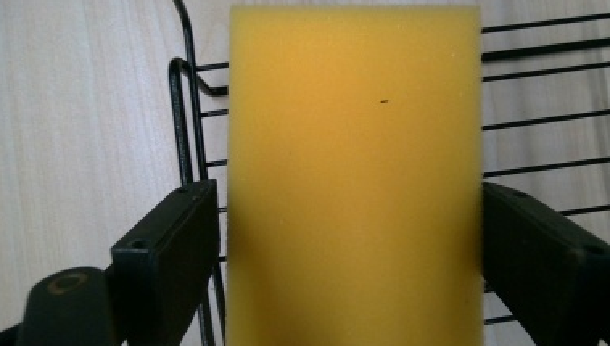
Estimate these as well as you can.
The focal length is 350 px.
[request] Depth reading at the sponge at (354, 181)?
[reply] It's roughly 0.095 m from the lens.
[request] How much distance separates the camera from the spot at (247, 221)?
[reply] Its depth is about 0.095 m.
[request] Of the spot at (87, 229) and the spot at (279, 161), which one is farther from the camera?
[reply] My answer is the spot at (87, 229).
[request] If you measured from the camera, would the spot at (169, 31) or the spot at (255, 314) be closer?
[reply] The spot at (255, 314) is in front.
